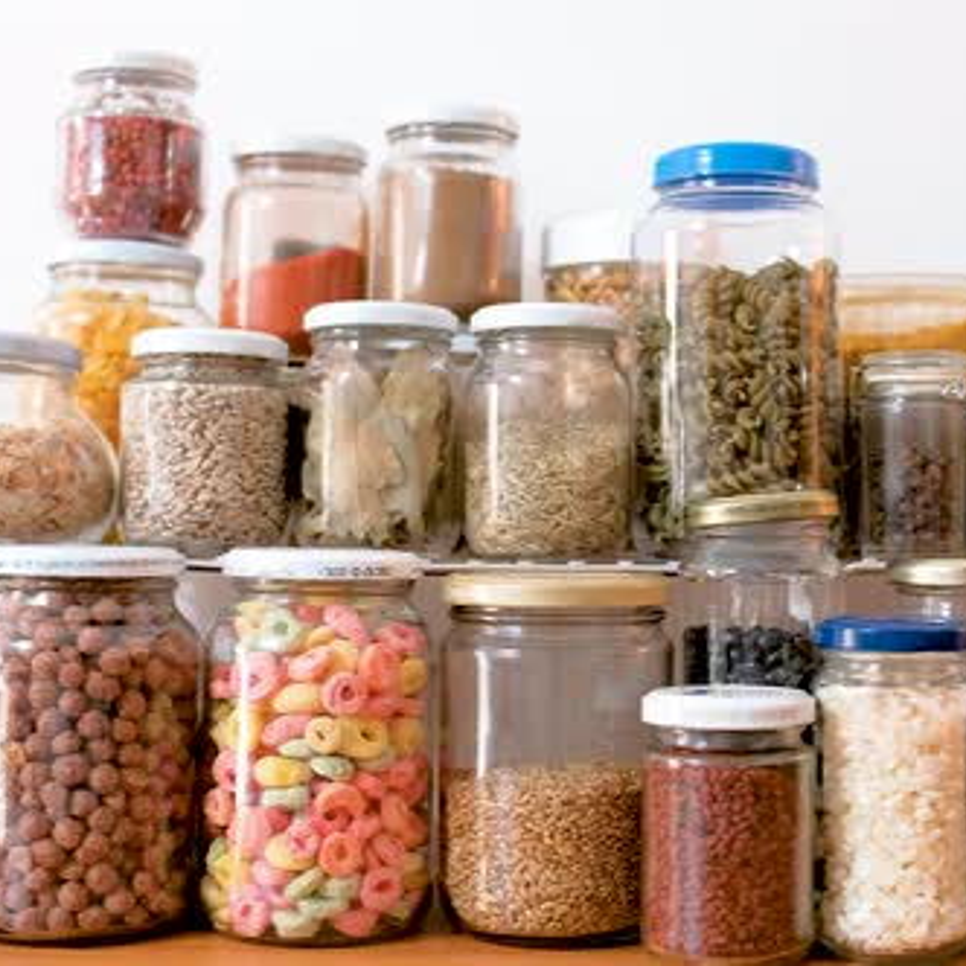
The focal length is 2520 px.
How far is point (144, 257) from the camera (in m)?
1.09
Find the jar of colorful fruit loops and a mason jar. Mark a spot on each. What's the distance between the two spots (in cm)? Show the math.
Jar of colorful fruit loops: pixel (318, 749), depth ≈ 96.4 cm
Mason jar: pixel (548, 752), depth ≈ 99.9 cm
Gap in the image plane ≈ 8.7 cm
Depth gap = 99.9 - 96.4 = 3.5 cm
Straight-line distance = √(gap in the image plane² + depth gap²) = √(8.7² + 3.5²) = 9.4 cm
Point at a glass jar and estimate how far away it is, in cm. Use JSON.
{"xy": [734, 333], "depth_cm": 103.8}
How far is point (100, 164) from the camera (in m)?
1.10
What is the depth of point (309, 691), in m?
0.97
